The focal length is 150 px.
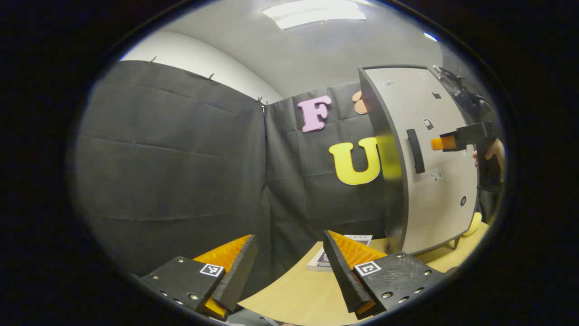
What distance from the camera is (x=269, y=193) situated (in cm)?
105.8

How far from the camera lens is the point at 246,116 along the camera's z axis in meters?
1.087

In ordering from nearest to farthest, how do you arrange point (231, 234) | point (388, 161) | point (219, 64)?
point (388, 161), point (231, 234), point (219, 64)

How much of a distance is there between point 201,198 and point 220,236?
260 mm

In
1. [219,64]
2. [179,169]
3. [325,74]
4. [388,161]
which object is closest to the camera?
[388,161]

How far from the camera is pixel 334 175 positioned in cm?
92.1

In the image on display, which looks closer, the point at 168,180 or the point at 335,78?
the point at 168,180

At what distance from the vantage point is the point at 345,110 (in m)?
0.975

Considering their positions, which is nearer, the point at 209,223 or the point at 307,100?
the point at 209,223

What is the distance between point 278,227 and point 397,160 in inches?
37.71

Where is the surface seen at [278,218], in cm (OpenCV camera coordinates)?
(-7.3, 46.5, 101.9)

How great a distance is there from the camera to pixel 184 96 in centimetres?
60.1

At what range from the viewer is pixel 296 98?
119.0cm

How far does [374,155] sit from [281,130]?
2.456ft

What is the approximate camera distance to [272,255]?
0.947 metres

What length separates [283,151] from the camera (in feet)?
3.596

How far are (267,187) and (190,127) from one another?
2.369ft

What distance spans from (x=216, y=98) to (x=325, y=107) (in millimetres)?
830

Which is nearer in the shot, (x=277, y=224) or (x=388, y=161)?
(x=388, y=161)

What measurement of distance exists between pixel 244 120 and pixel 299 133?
0.449 m

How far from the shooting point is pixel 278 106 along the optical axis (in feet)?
4.050

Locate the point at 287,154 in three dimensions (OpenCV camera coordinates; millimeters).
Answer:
(-5, -89, 1088)

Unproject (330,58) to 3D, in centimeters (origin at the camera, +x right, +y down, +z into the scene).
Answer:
(67.0, -190.2, 161.8)
